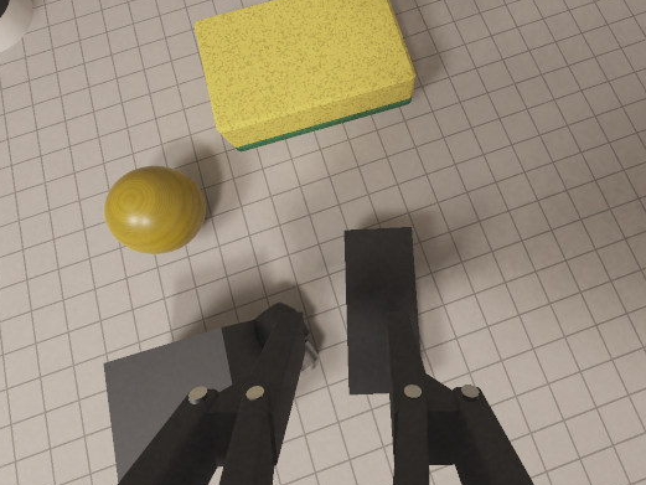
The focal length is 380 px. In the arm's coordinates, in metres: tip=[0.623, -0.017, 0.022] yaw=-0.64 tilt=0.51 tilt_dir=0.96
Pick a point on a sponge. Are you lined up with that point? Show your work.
Sponge: at (304, 62)
Where the gripper would land: (351, 325)
Gap right in the image: about -0.023 m
Gap up in the image: about 0.129 m
Image right, in the arm's axes = (cos(yaw), sin(yaw)) = (cos(-0.64), sin(-0.64)) = (0.802, -0.597)
Image up, in the arm's axes = (-sin(yaw), cos(yaw)) = (0.597, 0.802)
Move = gap right * image right + gap up * image up = -0.023 * (0.802, -0.597) + 0.129 * (0.597, 0.802) = (0.059, 0.117) m
Goal = tip + move = (0.623, -0.017) + (0.059, 0.117) = (0.682, 0.100) m
Distance to move = sqrt(0.059^2 + 0.117^2) = 0.131 m
Lined up (within 0.02 m)? 0.131 >= 0.02, so no
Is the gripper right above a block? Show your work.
Block: at (376, 294)
Where the gripper would land: (351, 325)
Gap right in the image: about 0.012 m
Gap up in the image: about 0.014 m
Image right, in the arm's axes = (cos(yaw), sin(yaw)) = (cos(-0.64), sin(-0.64)) = (0.802, -0.597)
Image up, in the arm's axes = (-sin(yaw), cos(yaw)) = (0.597, 0.802)
Move = gap right * image right + gap up * image up = 0.012 * (0.802, -0.597) + 0.014 * (0.597, 0.802) = (0.018, 0.004) m
Goal = tip + move = (0.623, -0.017) + (0.018, 0.004) = (0.641, -0.013) m
Distance to move = sqrt(0.018^2 + 0.004^2) = 0.018 m
Lined up (within 0.02 m)? 0.018 < 0.02, so yes
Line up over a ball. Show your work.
Ball: at (154, 210)
Where the gripper would land: (351, 325)
Gap right in the image: about -0.084 m
Gap up in the image: about 0.051 m
Image right, in the arm's axes = (cos(yaw), sin(yaw)) = (cos(-0.64), sin(-0.64)) = (0.802, -0.597)
Image up, in the arm's axes = (-sin(yaw), cos(yaw)) = (0.597, 0.802)
Move = gap right * image right + gap up * image up = -0.084 * (0.802, -0.597) + 0.051 * (0.597, 0.802) = (-0.037, 0.091) m
Goal = tip + move = (0.623, -0.017) + (-0.037, 0.091) = (0.586, 0.074) m
Distance to move = sqrt((-0.037)^2 + 0.091^2) = 0.098 m
Lined up already (within 0.02 m)? 0.098 >= 0.02, so no
